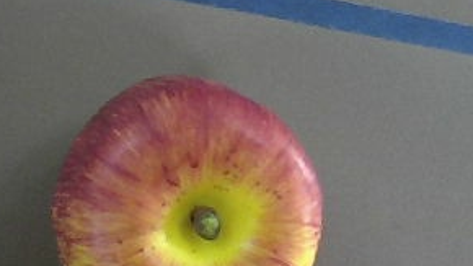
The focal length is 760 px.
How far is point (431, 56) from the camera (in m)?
0.253
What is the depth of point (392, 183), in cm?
24.9
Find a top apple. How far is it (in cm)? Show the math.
Position in the image: (188, 196)
Endpoints: (53, 210), (320, 190)
Apparent size = sqrt((320 - 53)^2 + (210 - 190)^2) = 268 px
Actual size: about 6.9 cm
Depth = focal length * actual size / apparent size = 760 * 6.9 / 268 = 19.6 cm
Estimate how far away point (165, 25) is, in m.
0.241
